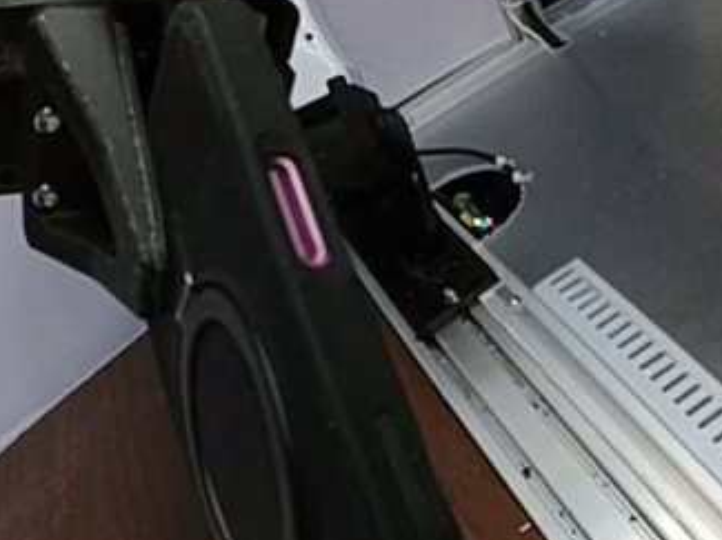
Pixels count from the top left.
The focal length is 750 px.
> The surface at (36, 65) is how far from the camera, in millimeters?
around 166 mm
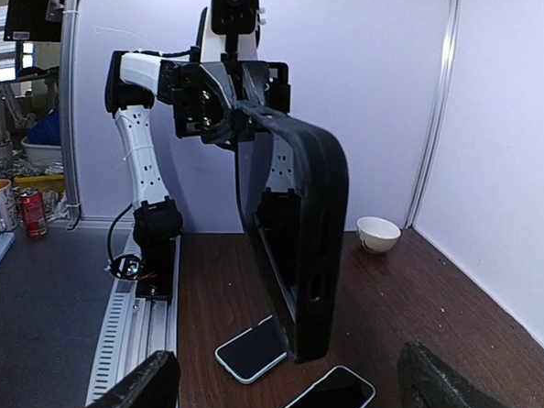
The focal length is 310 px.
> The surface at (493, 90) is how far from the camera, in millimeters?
around 635 mm
